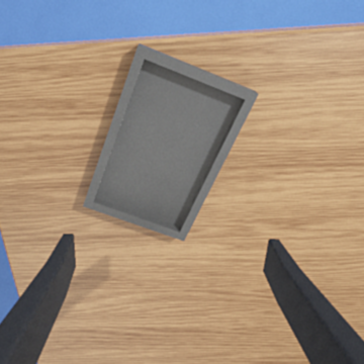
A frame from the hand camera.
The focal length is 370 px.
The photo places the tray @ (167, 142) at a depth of 0.235 meters.
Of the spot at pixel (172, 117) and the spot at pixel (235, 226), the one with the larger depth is the spot at pixel (235, 226).
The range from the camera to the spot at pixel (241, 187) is 0.254 meters.
